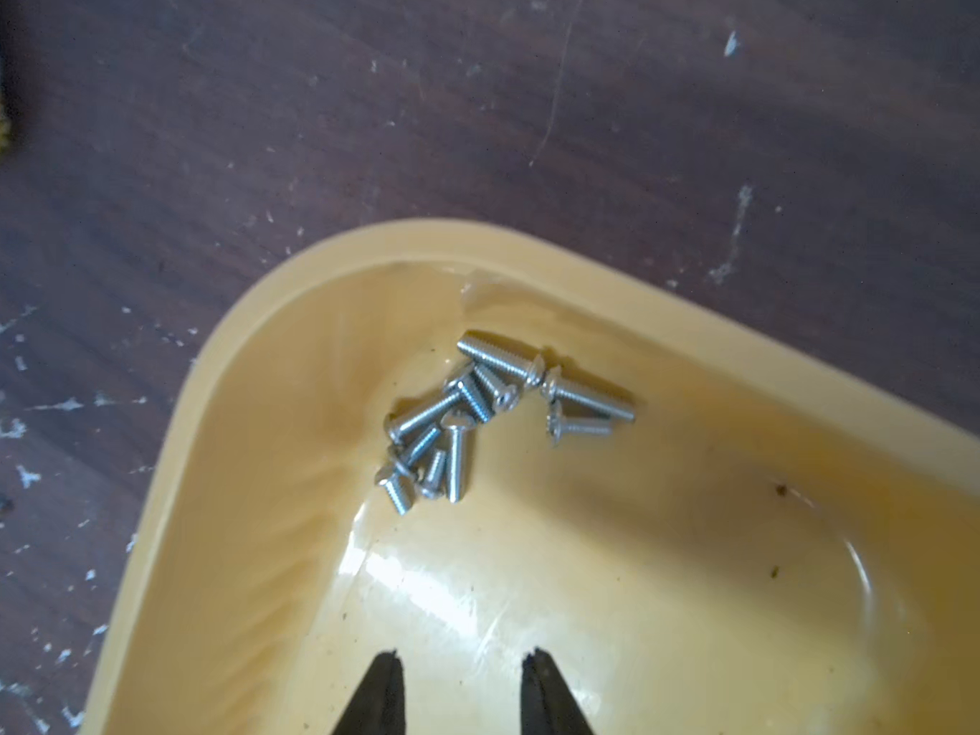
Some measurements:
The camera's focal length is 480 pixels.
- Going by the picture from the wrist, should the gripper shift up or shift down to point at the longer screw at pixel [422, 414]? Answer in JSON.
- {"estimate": "up"}
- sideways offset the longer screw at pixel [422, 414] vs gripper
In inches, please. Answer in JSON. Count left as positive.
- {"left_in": 0.4}
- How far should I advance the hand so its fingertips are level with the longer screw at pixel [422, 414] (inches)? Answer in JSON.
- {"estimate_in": 2.3}
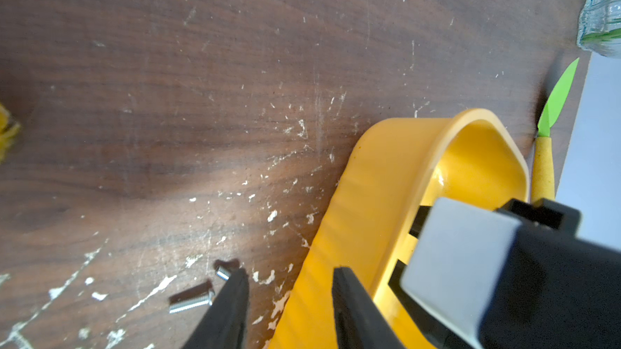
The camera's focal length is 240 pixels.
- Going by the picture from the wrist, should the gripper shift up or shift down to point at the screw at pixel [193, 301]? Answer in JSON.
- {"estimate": "down"}
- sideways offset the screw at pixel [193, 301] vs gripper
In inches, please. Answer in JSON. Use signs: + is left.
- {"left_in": 2.1}
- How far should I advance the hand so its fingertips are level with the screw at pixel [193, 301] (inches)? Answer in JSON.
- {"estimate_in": 0.8}
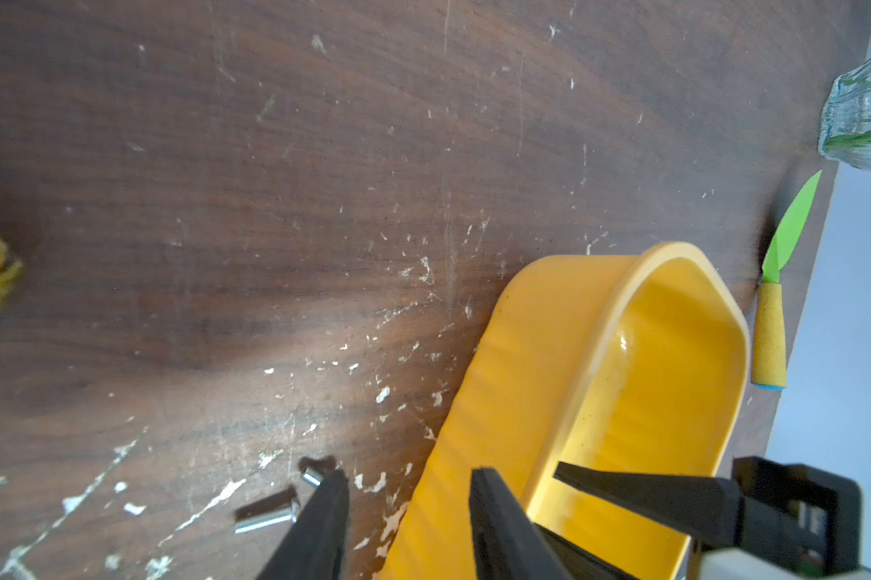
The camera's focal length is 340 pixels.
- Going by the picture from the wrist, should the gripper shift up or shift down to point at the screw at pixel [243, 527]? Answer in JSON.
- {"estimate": "down"}
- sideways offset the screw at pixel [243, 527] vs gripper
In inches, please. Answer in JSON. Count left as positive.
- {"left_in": 2.5}
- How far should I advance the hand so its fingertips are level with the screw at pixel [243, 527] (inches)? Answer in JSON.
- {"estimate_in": 0.6}
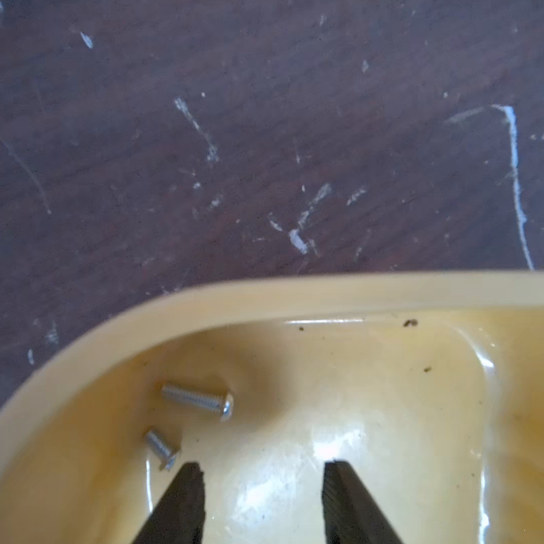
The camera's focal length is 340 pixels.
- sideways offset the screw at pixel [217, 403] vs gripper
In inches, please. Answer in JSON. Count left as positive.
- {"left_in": 0.6}
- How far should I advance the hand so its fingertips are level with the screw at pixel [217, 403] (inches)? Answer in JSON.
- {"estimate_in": 1.0}
